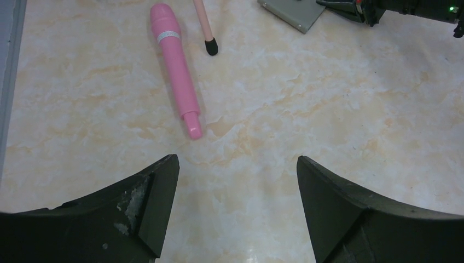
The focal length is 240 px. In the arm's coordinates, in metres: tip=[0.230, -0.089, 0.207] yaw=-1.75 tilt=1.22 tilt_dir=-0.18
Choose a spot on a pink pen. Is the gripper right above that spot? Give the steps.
Pink pen: pixel (164, 24)
Spot straight below the gripper: (236, 193)
Gap right in the image ≈ -0.114 m
Gap up in the image ≈ 0.255 m
Image right, in the arm's axes = (cos(yaw), sin(yaw)) = (cos(-1.75), sin(-1.75)) = (-0.178, -0.984)
Image up, in the arm's axes = (-sin(yaw), cos(yaw)) = (0.984, -0.178)
Move = gap right * image right + gap up * image up = -0.114 * (-0.178, -0.984) + 0.255 * (0.984, -0.178) = (0.271, 0.067) m
Target = tip + move = (0.230, -0.089) + (0.271, 0.067) = (0.501, -0.022) m
Distance to move = sqrt(0.271^2 + 0.067^2) = 0.279 m
Lined up (within 0.02 m)? 0.279 >= 0.02, so no
